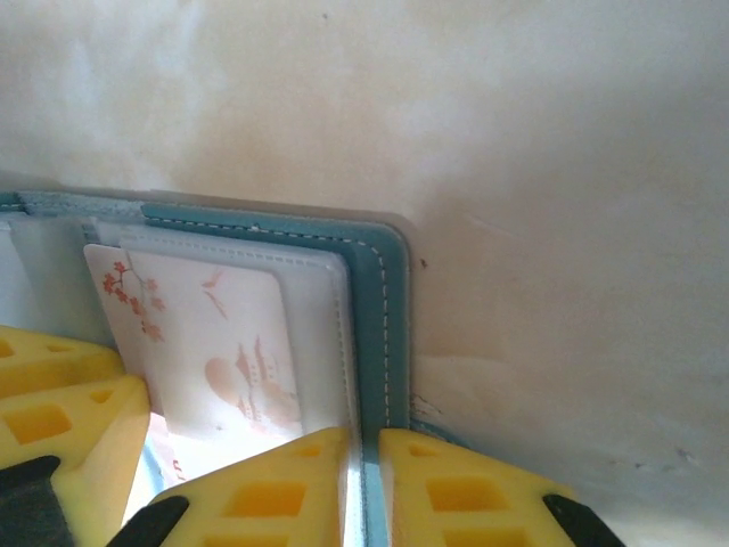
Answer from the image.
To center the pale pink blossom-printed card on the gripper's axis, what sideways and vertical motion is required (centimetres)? Left 3.6 cm / up 2.2 cm.
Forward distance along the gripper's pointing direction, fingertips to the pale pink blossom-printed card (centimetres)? ~1.2 cm.
